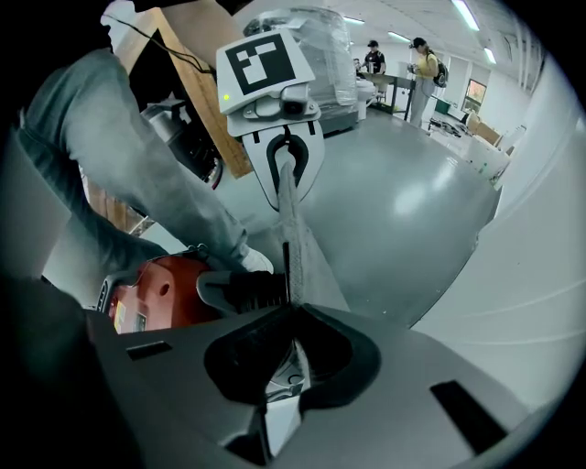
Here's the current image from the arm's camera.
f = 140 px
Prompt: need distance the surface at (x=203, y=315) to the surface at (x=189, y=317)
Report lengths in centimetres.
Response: 1.6 cm

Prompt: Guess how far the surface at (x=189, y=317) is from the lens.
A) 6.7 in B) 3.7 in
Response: B

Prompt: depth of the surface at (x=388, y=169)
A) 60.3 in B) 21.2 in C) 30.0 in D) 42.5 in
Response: C

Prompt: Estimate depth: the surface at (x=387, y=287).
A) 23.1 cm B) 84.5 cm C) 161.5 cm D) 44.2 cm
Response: D

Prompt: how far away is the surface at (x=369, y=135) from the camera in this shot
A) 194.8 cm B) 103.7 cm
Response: B

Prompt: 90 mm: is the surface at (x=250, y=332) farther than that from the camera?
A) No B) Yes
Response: A

